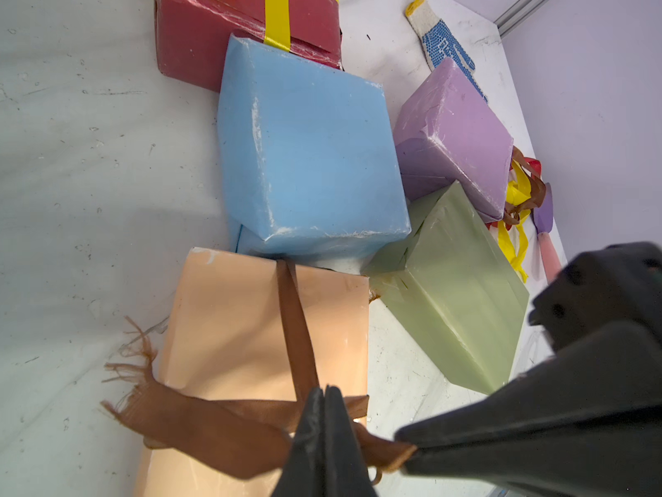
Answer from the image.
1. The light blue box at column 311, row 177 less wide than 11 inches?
yes
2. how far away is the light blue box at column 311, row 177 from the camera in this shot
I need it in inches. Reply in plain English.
In this image, the depth of the light blue box at column 311, row 177 is roughly 7.5 inches.
